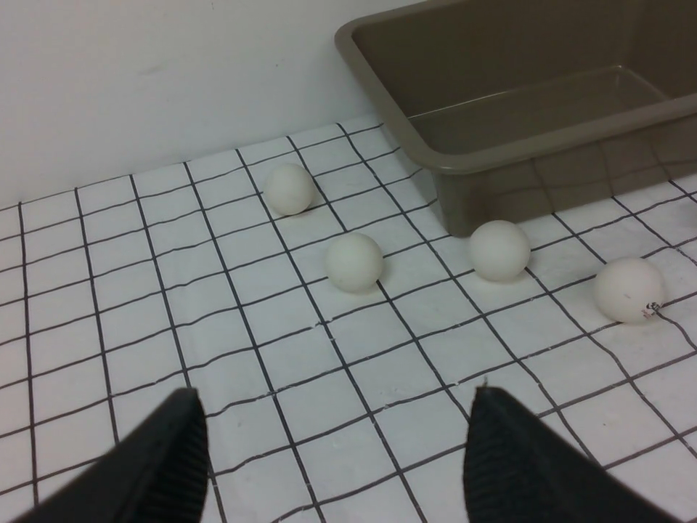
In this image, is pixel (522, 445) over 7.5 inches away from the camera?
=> No
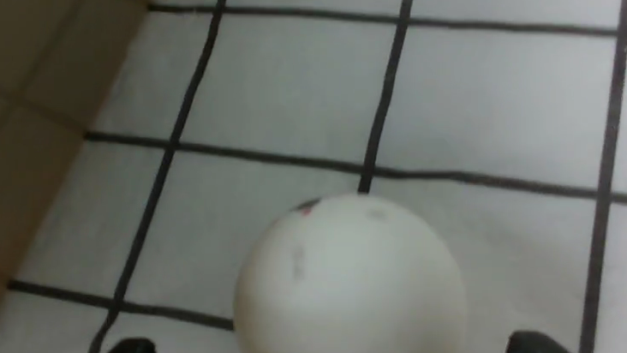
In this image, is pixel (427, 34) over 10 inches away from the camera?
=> No
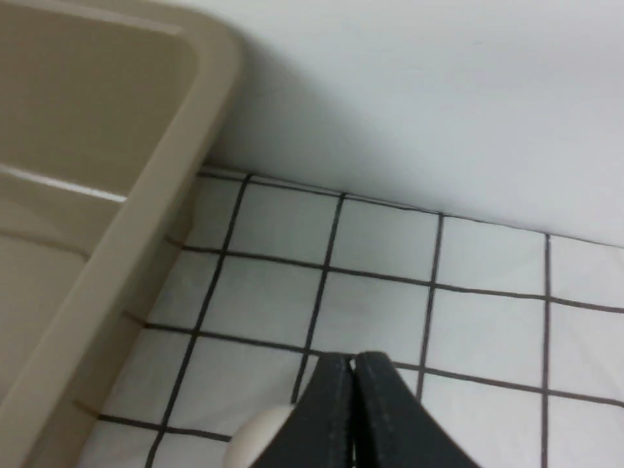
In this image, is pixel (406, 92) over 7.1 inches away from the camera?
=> Yes
